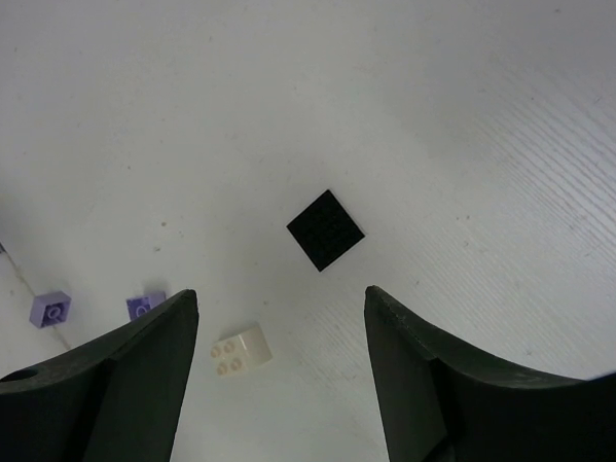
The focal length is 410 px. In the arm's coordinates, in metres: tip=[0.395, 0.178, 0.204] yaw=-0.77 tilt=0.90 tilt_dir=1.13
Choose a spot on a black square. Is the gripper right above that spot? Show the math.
Black square: at (324, 229)
Where the gripper would land: (376, 261)
Gap right in the image ≈ -0.042 m
Gap up in the image ≈ 0.025 m
Image right, in the arm's axes = (cos(yaw), sin(yaw)) = (cos(-0.77), sin(-0.77)) = (0.718, -0.696)
Image up, in the arm's axes = (-sin(yaw), cos(yaw)) = (0.696, 0.718)
Move = gap right × image right + gap up × image up = -0.042 × (0.718, -0.696) + 0.025 × (0.696, 0.718) = (-0.013, 0.047) m
Goal = tip + move = (0.395, 0.178) + (-0.013, 0.047) = (0.382, 0.225) m
Distance to move = √((-0.013)² + 0.047²) = 0.049 m
Lined up (within 0.02 m)? 0.049 ≥ 0.02, so no
